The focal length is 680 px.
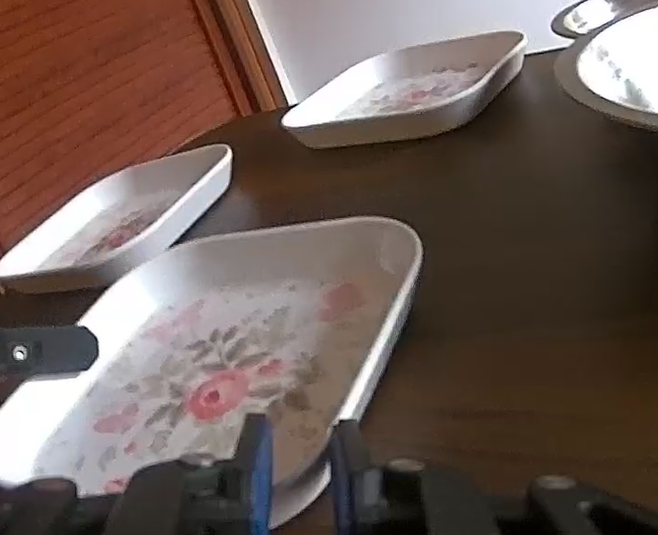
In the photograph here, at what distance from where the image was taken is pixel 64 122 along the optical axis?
101.0 cm

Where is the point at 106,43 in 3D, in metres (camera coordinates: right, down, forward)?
(-0.385, -0.390, 1.093)

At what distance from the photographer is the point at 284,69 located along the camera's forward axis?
2.408 metres

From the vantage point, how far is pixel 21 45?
94.0 centimetres

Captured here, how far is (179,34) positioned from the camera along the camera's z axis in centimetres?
125.5

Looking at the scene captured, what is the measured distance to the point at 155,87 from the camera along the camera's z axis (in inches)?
46.98

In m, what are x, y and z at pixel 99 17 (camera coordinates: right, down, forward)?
(-0.397, -0.438, 1.082)

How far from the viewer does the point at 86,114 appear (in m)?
1.051

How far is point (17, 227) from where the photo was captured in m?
0.922

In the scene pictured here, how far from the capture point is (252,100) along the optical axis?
55.54 inches

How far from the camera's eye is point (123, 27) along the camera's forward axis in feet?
3.696
